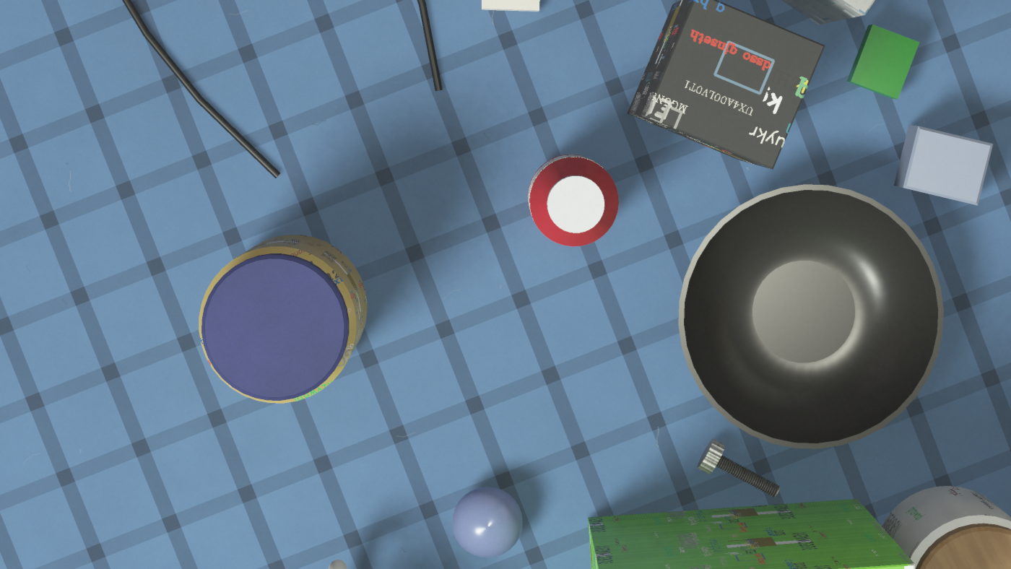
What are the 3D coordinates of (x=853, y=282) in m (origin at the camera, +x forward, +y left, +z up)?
(1.605, -0.197, 0.001)

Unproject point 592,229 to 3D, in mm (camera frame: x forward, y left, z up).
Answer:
(1513, -46, 29)

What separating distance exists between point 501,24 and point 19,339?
1.073 feet

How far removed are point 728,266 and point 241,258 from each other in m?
0.290

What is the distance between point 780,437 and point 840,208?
13.2 cm

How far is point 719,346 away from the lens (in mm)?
1599

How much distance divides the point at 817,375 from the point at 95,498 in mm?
417

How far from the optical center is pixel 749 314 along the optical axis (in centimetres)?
160.6

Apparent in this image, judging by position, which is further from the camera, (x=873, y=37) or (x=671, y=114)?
(x=873, y=37)

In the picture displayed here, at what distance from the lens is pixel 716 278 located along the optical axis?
62.76 inches

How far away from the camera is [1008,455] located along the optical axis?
161.6cm

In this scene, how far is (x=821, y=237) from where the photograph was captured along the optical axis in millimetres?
1600

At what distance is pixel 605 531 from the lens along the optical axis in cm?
156.0

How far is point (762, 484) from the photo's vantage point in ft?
5.263

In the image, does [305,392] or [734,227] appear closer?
[305,392]

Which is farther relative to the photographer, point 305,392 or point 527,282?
point 527,282

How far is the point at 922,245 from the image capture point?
1.566m
